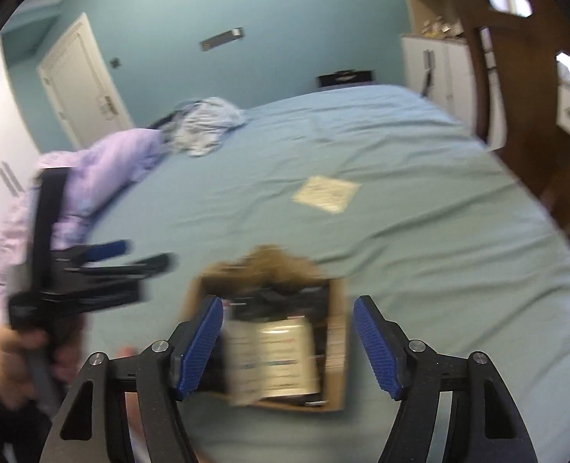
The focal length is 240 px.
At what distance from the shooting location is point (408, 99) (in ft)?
2.195

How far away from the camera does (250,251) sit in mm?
385

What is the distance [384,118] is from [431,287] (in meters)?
0.527

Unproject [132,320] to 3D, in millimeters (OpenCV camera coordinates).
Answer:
(-279, 160, 349)

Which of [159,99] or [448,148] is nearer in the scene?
[448,148]

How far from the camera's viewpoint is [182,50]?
4.384 feet

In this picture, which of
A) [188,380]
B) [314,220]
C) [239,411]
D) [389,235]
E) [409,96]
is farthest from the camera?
[409,96]

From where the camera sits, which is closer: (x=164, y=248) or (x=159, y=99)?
(x=164, y=248)

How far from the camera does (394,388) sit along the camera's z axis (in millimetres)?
60

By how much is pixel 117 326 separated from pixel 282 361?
351mm

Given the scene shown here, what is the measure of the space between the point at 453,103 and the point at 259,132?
1207mm

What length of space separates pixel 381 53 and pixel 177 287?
1984mm

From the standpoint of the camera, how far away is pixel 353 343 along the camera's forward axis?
0.813ft

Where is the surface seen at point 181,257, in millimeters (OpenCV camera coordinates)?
(-199, 48, 424)

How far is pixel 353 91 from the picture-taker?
830mm

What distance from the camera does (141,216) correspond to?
59.3 centimetres

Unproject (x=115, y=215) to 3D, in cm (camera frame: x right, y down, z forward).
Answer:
(-58.7, -5.9, 67.3)

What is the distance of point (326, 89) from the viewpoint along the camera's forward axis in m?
1.496

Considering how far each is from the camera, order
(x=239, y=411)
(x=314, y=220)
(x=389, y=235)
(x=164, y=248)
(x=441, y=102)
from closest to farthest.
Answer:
(x=239, y=411) → (x=389, y=235) → (x=314, y=220) → (x=164, y=248) → (x=441, y=102)

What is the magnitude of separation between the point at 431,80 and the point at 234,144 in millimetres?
1418

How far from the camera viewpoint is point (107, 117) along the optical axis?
1.638 meters

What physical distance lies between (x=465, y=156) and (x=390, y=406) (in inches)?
19.95

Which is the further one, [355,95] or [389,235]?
[355,95]
